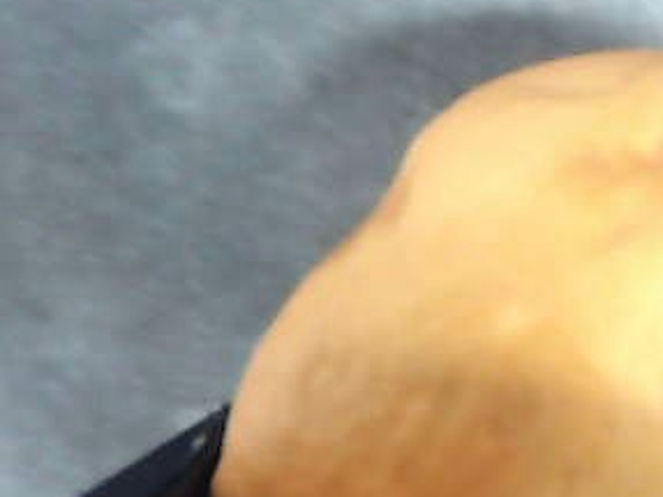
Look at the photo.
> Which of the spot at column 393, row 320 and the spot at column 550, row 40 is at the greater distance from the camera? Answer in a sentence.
That's the spot at column 550, row 40.
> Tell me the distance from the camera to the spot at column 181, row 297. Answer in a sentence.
I'd say 18 centimetres.
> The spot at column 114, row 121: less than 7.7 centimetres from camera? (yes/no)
No.
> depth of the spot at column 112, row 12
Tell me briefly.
Around 18 centimetres.
